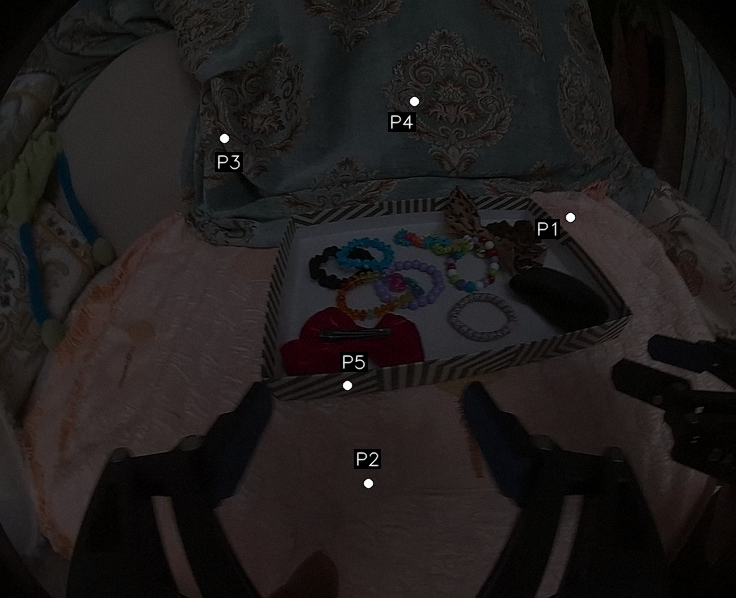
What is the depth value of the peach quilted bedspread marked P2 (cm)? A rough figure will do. 16
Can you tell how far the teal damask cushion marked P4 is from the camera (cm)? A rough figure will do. 34
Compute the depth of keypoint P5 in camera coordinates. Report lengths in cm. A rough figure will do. 19
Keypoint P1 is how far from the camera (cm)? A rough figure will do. 33
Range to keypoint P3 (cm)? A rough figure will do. 33
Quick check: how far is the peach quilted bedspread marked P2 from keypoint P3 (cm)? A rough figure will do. 46
